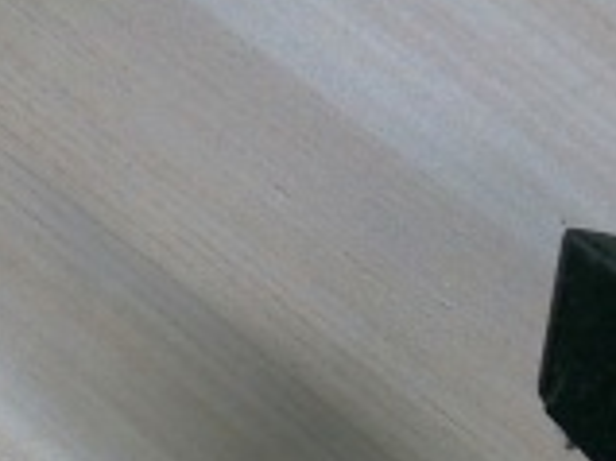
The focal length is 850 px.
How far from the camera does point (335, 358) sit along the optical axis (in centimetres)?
15.1

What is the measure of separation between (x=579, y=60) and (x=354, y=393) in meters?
0.073

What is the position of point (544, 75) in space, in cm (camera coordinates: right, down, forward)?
(4.2, -2.8, 16.3)

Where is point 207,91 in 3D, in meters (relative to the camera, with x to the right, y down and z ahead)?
(-0.019, -0.026, 0.156)

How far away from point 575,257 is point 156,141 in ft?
0.267

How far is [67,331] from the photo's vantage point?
0.147 metres

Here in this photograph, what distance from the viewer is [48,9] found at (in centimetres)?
15.5

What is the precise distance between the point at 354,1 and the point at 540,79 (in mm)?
36

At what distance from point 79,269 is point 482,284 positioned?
0.234 ft

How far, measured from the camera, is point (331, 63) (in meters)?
0.159

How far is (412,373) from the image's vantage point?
15.2 cm

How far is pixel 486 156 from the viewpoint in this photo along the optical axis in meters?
0.159

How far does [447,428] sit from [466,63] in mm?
65

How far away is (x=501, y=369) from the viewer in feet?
0.505

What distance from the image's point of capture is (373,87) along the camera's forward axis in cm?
15.9

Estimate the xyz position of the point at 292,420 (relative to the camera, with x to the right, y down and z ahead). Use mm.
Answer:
(-3, 33, 149)

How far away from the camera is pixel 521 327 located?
15.5 centimetres
